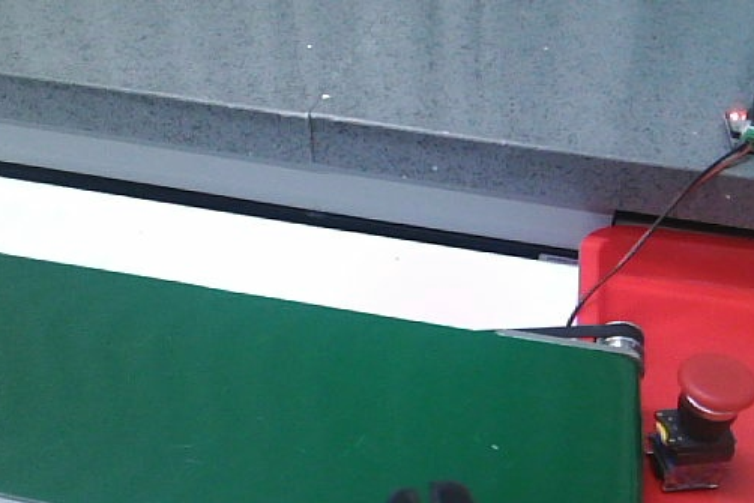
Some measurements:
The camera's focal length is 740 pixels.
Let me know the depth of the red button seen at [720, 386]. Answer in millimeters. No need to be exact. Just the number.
367
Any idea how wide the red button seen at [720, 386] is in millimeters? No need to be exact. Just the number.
35
